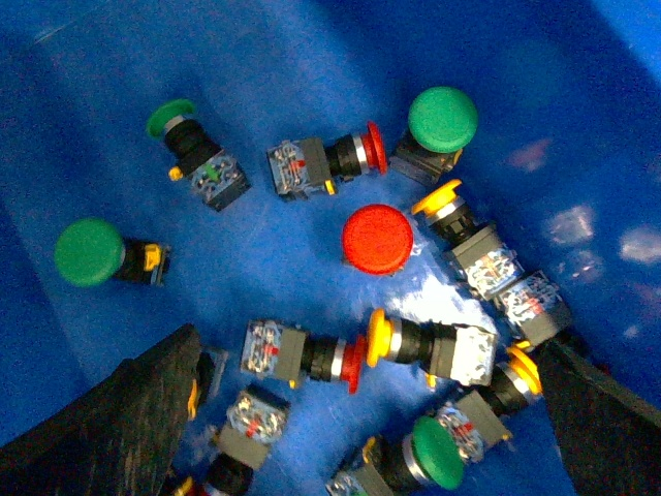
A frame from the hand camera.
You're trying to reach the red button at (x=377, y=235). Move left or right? right
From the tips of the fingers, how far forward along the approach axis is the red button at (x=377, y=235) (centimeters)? 11.6
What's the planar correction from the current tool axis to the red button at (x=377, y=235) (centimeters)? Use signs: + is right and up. (1.7, -3.1)
